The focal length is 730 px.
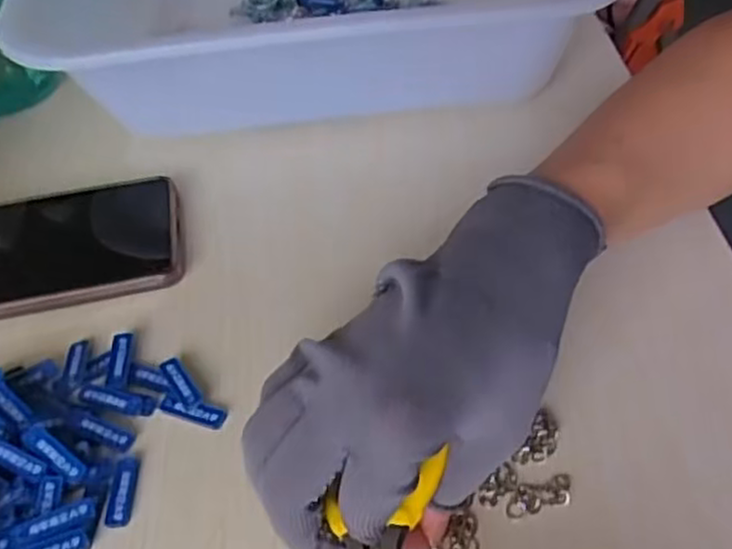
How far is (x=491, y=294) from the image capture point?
0.784ft

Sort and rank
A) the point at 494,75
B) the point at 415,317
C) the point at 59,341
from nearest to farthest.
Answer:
the point at 415,317, the point at 59,341, the point at 494,75

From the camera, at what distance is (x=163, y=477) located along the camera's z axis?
1.002 ft

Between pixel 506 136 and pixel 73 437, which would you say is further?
pixel 506 136

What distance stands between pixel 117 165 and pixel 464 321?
27.8 cm

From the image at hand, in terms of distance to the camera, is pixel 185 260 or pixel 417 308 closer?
pixel 417 308

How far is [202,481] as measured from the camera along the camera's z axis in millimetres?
302

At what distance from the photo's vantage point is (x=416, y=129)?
441 mm

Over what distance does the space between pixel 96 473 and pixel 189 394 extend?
0.047 meters

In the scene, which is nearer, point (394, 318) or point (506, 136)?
point (394, 318)

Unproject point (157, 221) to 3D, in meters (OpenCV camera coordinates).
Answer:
(-0.126, -0.032, 0.461)

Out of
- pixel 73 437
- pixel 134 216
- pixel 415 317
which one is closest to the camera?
pixel 415 317

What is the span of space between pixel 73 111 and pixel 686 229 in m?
0.383

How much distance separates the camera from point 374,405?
0.226 m

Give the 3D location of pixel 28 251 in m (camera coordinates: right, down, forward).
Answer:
(-0.231, -0.016, 0.529)

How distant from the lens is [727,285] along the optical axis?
1.094 ft

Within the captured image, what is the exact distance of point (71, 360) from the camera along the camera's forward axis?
0.347 metres

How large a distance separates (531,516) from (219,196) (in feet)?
0.786

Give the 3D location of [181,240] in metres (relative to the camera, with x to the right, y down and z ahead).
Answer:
(-0.094, -0.018, 0.390)

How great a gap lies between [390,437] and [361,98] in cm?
24.9

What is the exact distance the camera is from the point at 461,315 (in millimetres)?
235

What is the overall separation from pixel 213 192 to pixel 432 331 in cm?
21.7

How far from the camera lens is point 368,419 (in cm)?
22.6
